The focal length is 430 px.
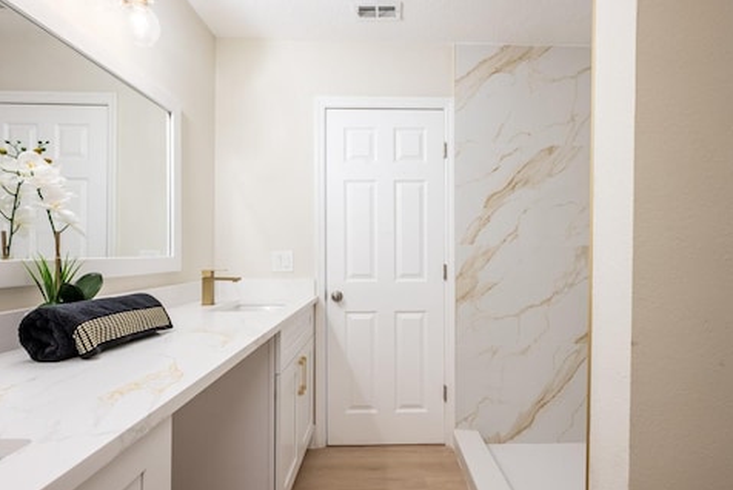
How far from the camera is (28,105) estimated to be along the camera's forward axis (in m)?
1.26

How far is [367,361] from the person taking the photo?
2.62 m

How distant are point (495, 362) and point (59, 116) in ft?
7.68

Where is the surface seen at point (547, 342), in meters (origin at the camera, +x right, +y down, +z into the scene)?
(1.11, 0.60, 2.53)

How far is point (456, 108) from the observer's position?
259 cm

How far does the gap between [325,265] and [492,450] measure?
147 cm

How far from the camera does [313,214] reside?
264 centimetres

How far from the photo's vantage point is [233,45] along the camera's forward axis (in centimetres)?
267

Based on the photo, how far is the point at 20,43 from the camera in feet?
4.09

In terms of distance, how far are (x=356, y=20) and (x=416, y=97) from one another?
0.54 metres

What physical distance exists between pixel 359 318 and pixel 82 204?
1574 millimetres

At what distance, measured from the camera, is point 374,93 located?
263cm

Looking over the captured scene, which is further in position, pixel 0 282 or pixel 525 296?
pixel 525 296

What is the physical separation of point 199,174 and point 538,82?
6.80 feet

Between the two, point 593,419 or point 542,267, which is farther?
point 542,267

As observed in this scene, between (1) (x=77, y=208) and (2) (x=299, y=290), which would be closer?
(1) (x=77, y=208)

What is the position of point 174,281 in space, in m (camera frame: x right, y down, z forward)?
(-0.95, 0.18, 2.21)

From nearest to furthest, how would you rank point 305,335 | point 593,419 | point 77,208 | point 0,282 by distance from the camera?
point 593,419, point 0,282, point 77,208, point 305,335

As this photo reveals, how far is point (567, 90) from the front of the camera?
2.58 m

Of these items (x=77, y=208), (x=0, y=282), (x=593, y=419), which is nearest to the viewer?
(x=593, y=419)

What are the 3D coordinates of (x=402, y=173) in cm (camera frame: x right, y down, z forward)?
(23, -44, 262)

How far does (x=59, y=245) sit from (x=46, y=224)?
75 mm

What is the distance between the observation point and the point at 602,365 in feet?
2.87
